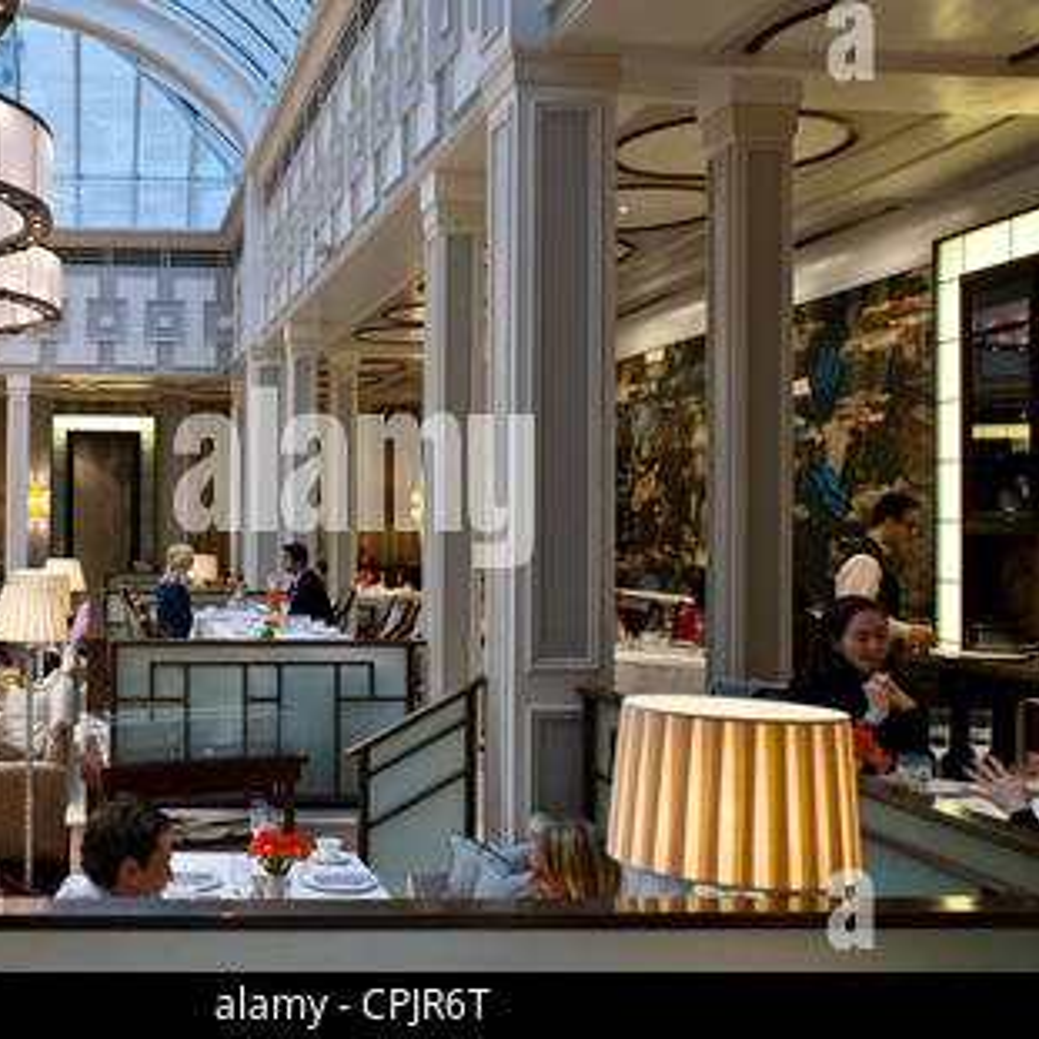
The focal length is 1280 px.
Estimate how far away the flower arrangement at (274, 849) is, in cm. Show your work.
Opposite edges: (247, 852), (310, 852)
Actual size ≈ 20.3 cm
Apparent size = 310 - 247 = 63 px
Distance = focal length * actual size / apparent size = 1280 * 20.3 / 63 = 412.4 cm
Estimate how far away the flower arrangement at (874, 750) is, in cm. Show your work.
Opposite edges: (853, 727), (887, 773)
Actual size ≈ 17.8 cm
Apparent size = sqrt((887 - 853)^2 + (773 - 727)^2) = 57 px
Distance = focal length * actual size / apparent size = 1280 * 17.8 / 57 = 399.7 cm
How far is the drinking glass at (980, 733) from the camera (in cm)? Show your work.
Opposite edges: (980, 709), (980, 757)
Actual size ≈ 15.7 cm
Apparent size = 757 - 709 = 48 px
Distance = focal length * actual size / apparent size = 1280 * 15.7 / 48 = 418.7 cm
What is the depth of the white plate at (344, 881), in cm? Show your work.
Opposite edges: (295, 882), (380, 882)
Actual size ≈ 28.5 cm
Apparent size = 380 - 295 = 85 px
Distance = focal length * actual size / apparent size = 1280 * 28.5 / 85 = 429.2 cm
